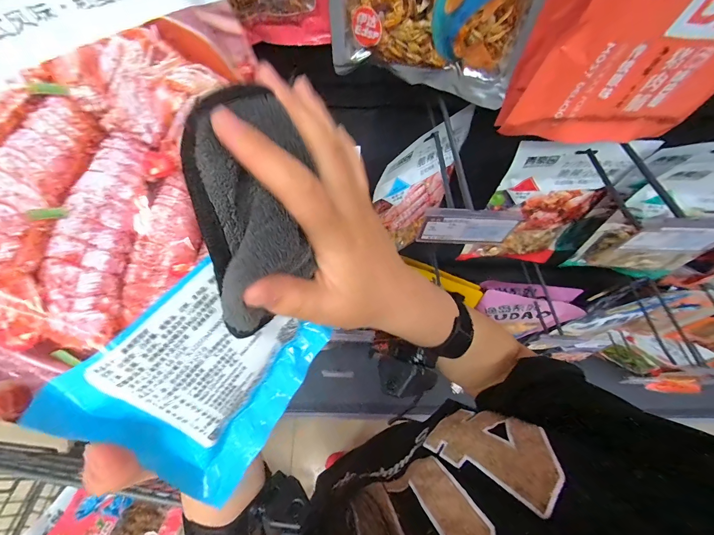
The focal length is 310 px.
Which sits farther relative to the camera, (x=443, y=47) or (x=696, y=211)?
(x=696, y=211)

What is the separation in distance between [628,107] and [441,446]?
34.5 centimetres

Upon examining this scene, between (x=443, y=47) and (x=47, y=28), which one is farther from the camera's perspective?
(x=443, y=47)

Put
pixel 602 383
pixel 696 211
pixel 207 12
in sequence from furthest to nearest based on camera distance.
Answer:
pixel 602 383 > pixel 696 211 > pixel 207 12

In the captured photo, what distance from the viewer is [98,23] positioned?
0.11m

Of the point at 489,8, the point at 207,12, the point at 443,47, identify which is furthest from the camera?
the point at 443,47

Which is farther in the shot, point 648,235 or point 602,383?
point 602,383

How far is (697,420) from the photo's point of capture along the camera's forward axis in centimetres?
112.8

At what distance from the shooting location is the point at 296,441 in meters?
1.19

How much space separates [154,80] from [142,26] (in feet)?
0.06

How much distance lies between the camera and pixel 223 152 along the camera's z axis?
0.12 meters

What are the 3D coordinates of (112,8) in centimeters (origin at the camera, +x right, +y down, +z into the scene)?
(-8.6, -9.1, 10.9)

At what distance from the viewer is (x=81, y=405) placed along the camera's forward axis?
0.389 ft

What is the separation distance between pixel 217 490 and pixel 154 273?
0.391 ft

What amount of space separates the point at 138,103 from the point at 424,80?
0.30m

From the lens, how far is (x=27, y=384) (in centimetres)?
10.6

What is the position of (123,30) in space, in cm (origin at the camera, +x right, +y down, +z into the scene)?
(-8.3, -8.4, 11.0)

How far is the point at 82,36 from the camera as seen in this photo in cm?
10.3

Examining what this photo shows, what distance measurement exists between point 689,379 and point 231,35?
1.50 m

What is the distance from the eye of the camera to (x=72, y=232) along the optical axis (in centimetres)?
10.3

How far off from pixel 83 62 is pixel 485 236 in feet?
0.90

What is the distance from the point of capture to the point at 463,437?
0.27 metres

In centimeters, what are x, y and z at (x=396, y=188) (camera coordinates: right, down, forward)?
(5.2, -10.5, 41.2)
